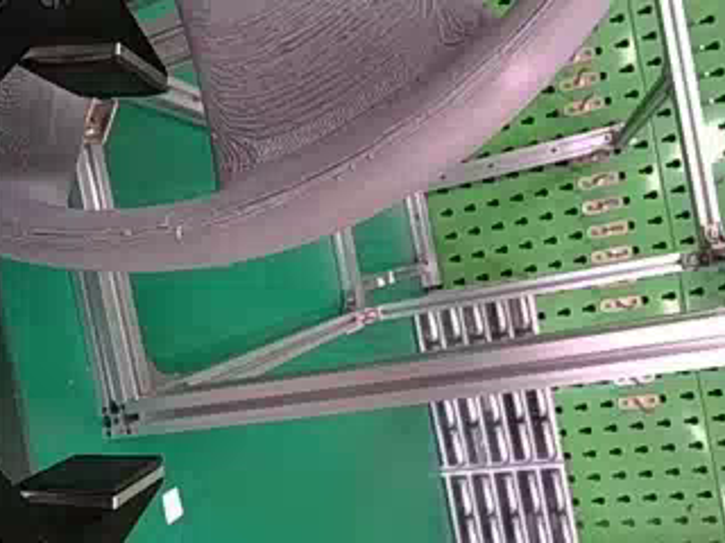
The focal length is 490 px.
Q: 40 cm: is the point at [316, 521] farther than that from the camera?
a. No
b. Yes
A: b. Yes
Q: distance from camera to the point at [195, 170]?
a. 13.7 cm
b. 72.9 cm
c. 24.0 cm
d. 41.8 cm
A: d. 41.8 cm
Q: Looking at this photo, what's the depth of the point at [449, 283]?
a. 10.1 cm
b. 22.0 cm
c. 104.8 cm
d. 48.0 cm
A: c. 104.8 cm
